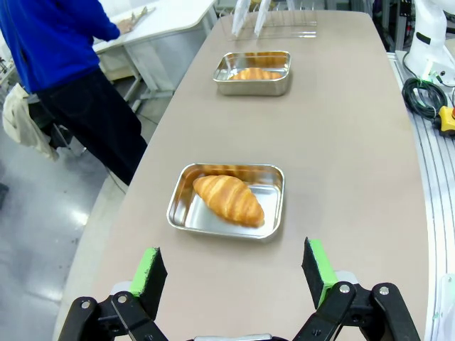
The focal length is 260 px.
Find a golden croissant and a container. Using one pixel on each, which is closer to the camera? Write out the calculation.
Golden croissant: at (225, 193), depth ≈ 42.2 cm
Container: at (188, 213), depth ≈ 46.6 cm
Comparison: 42.2 < 46.6
Closer to the camera: golden croissant
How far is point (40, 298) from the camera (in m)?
1.403
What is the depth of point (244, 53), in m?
0.629
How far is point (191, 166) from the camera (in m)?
0.460
